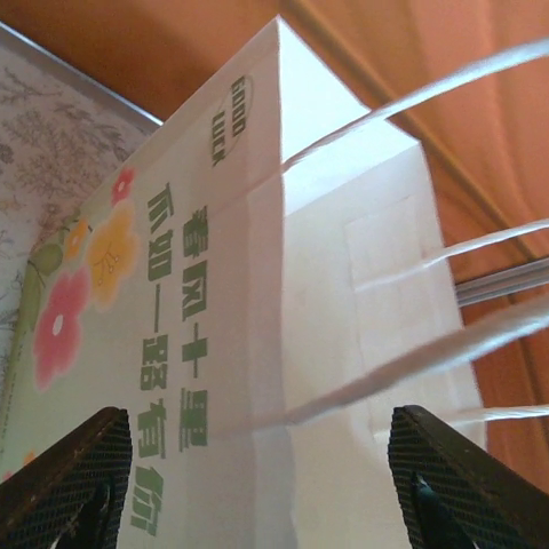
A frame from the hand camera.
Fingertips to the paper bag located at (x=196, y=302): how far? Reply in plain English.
Distance is 7 cm.

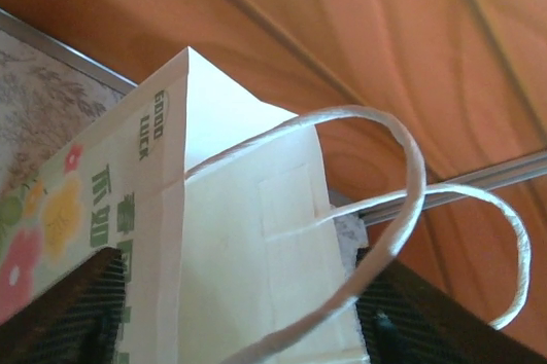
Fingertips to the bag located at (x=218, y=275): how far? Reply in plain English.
Distance is 18 cm.

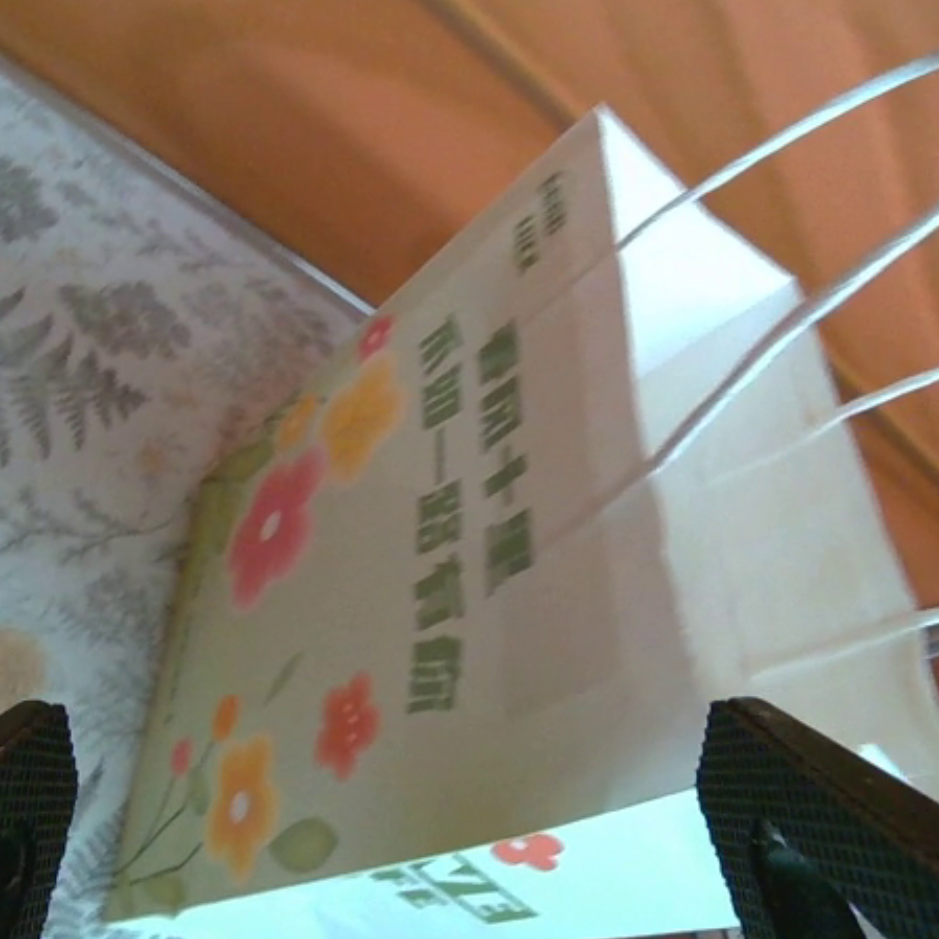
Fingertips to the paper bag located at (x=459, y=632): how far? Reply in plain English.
Distance is 11 cm.

